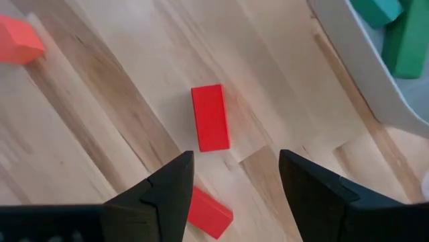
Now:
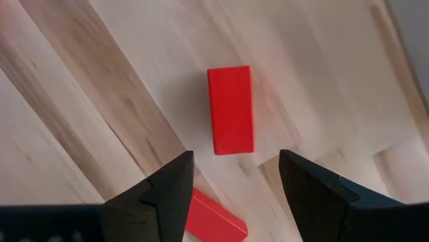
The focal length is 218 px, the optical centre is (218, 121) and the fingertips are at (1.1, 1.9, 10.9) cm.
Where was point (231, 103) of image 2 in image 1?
[209, 111]
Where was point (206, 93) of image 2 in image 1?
[191, 106]
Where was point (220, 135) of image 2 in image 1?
[202, 136]
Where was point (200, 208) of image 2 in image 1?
[196, 200]
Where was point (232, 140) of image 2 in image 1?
[213, 140]
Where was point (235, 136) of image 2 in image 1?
[214, 136]
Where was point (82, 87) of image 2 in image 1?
[102, 107]
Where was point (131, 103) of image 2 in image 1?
[137, 116]
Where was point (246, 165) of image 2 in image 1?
[229, 161]
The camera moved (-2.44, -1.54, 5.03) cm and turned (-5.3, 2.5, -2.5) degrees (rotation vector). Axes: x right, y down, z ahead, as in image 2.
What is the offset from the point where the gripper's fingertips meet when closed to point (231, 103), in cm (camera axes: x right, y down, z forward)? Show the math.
Same point in image 1: (209, 111)
Lens distortion: small
Corrected for the turn = (209, 111) rotated by (5.3, -2.5, 2.5) degrees = (200, 90)
Parallax in x = 200 - 231 = -31 px
Pixels from centre = 200 - 218 = -18 px
Depth = (focal length * move right - pixels from centre * move ahead) / parallax = (218 * (-2.44) - (-18) * 5.03) / (-31) = (-531.92 - (-90.54)) / (-31) = -441.38 / (-31) = 14.2 cm
Right of the camera = (x - centre x) * depth / focal length = (231 - 218) * 14.2 / 218 = 0.8 cm
Down from the camera = (y - centre y) * depth / focal length = (103 - 121) * 14.2 / 218 = -1.2 cm
From the fingertips = (right, down, depth) - fingertips = (0.8, -1.2, 14.2) - (1.1, 1.9, 10.9) = (-0.3, -3.1, 3.3) cm
Between the fingers? no
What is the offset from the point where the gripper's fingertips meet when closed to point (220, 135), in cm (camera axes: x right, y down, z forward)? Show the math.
Same point in image 1: (202, 136)
Lens distortion: small
Corrected for the turn = (202, 136) rotated by (5.3, -2.5, 2.5) degrees = (192, 115)
Parallax in x = 192 - 220 = -28 px
Pixels from centre = 192 - 218 = -26 px
Depth = (focal length * move right - pixels from centre * move ahead) / parallax = (218 * (-2.44) - (-26) * 5.03) / (-28) = (-531.92 - (-130.78)) / (-28) = -401.14 / (-28) = 14.3 cm
Right of the camera = (x - centre x) * depth / focal length = (220 - 218) * 14.3 / 218 = 0.1 cm
Down from the camera = (y - centre y) * depth / focal length = (135 - 121) * 14.3 / 218 = 0.9 cm
From the fingertips = (right, down, depth) - fingertips = (0.1, 0.9, 14.3) - (1.1, 1.9, 10.9) = (-1.0, -1.0, 3.4) cm
Between the fingers? no
